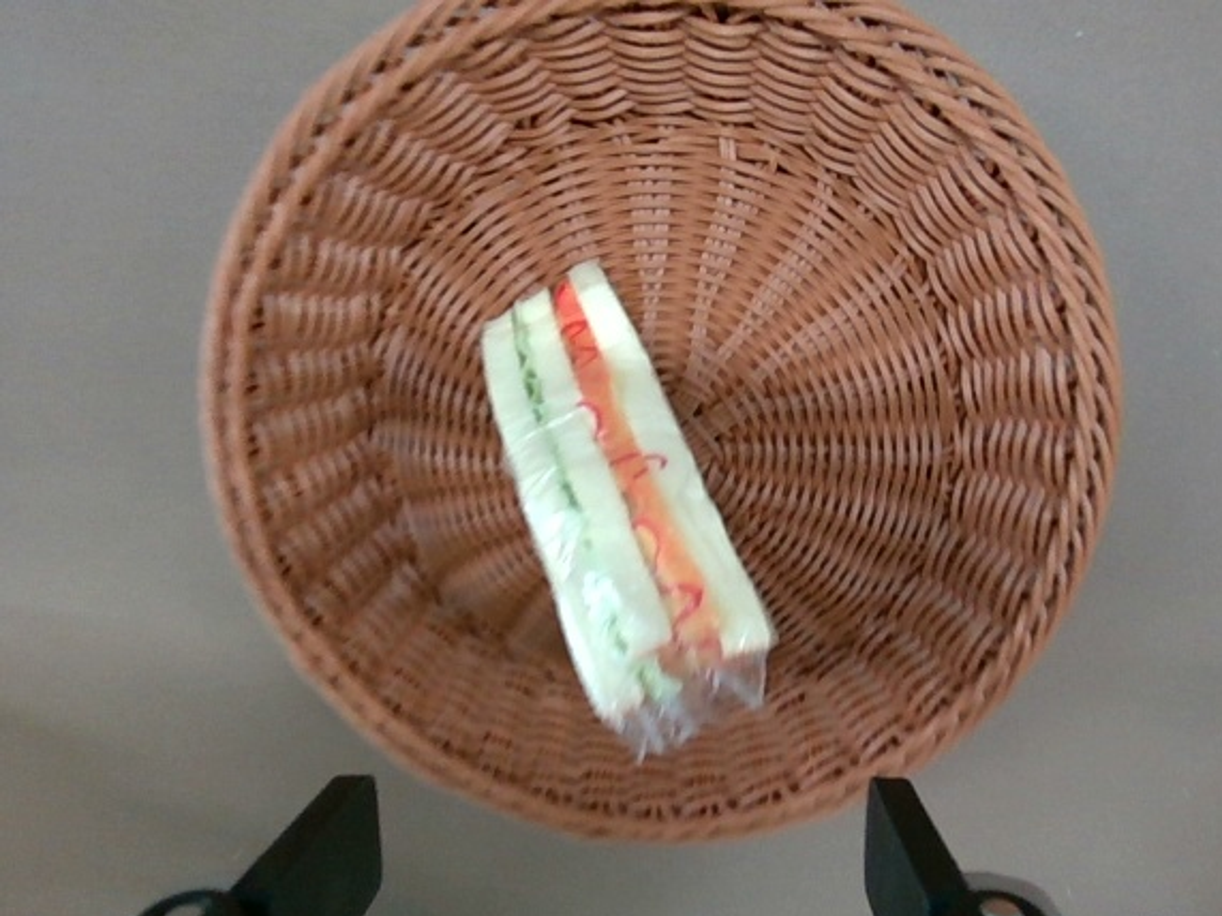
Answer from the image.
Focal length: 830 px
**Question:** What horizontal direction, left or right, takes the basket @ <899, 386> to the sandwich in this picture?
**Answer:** Left.

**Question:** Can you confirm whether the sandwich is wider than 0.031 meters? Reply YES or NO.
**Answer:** YES.

